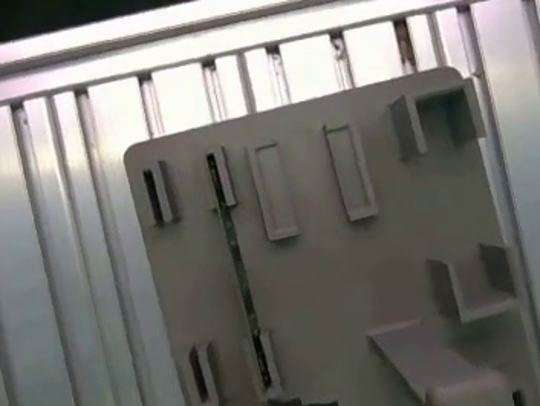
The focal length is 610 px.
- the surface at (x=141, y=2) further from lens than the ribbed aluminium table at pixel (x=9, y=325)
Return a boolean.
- true
